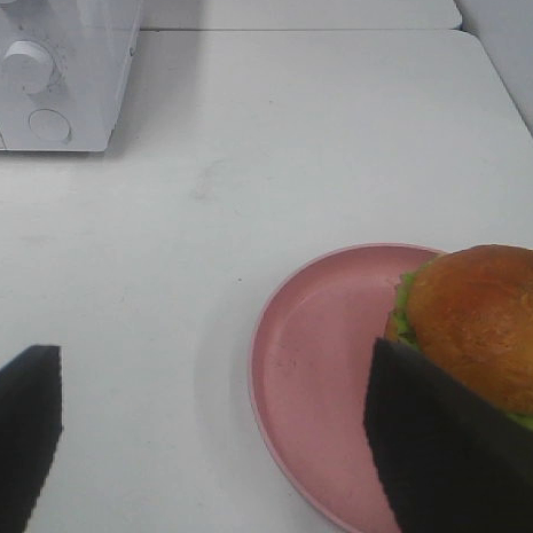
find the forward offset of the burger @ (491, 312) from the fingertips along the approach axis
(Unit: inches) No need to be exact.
Something like 6 inches.
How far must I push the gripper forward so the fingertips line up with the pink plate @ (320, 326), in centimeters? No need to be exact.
About 25 centimeters, forward only.
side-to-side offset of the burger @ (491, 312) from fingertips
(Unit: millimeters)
138 millimeters to the right.
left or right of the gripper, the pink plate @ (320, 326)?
Right, as far as I can tell.
